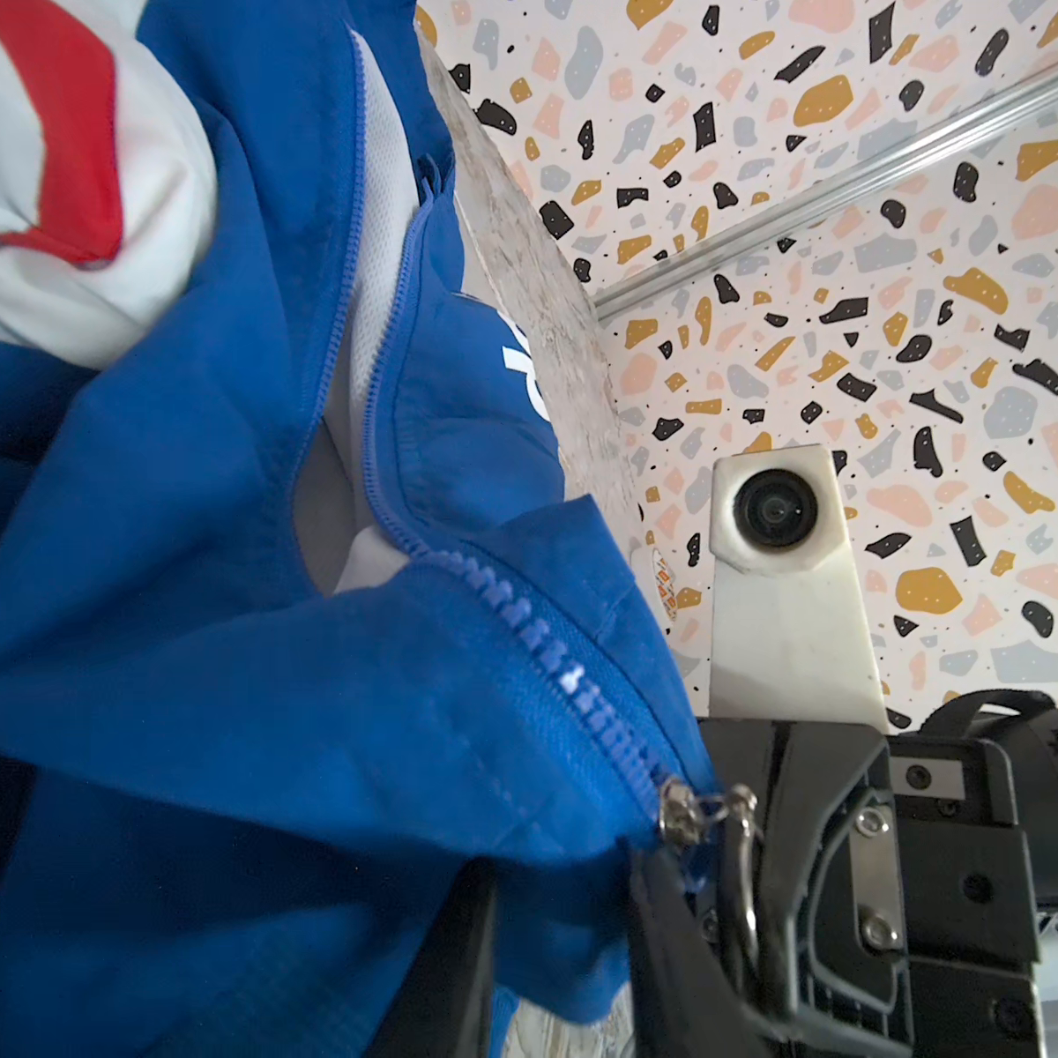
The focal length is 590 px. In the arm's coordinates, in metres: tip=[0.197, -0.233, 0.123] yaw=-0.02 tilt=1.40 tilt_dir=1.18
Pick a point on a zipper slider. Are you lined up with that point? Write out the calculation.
Zipper slider: at (679, 816)
Going straight down, the gripper lands at: (555, 901)
Offset right in the image: about -0.002 m
Offset up in the image: about 0.008 m
Image right, in the arm's axes = (cos(yaw), sin(yaw)) = (cos(-0.02), sin(-0.02)) = (1.000, -0.020)
Image up, in the arm's axes = (-sin(yaw), cos(yaw)) = (0.020, 1.000)
Move = offset right * image right + offset up * image up = -0.002 * (1.000, -0.020) + 0.008 * (0.020, 1.000) = (-0.002, 0.008) m
Target = tip + move = (0.197, -0.233) + (-0.002, 0.008) = (0.195, -0.225) m
Distance to move = sqrt((-0.002)^2 + 0.008^2) = 0.008 m
Lined up (within 0.02 m)? 0.008 < 0.02, so yes
